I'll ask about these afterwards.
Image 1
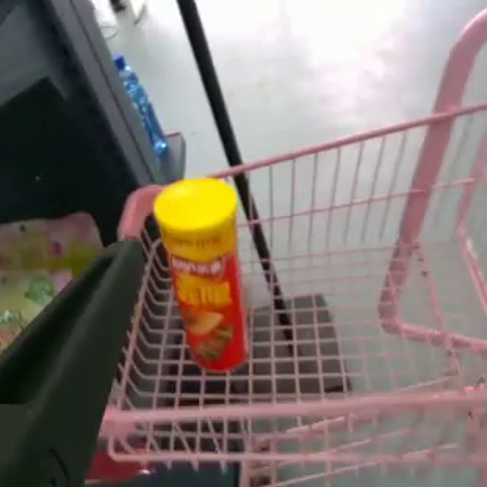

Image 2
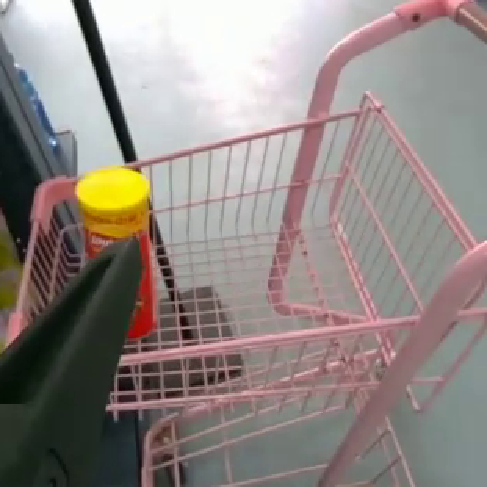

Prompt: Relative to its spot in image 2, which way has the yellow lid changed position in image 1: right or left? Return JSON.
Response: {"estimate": "right"}

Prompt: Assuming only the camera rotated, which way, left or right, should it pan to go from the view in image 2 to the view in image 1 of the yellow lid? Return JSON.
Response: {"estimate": "left"}

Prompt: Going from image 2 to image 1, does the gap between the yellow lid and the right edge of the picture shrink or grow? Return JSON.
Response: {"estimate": "shrink"}

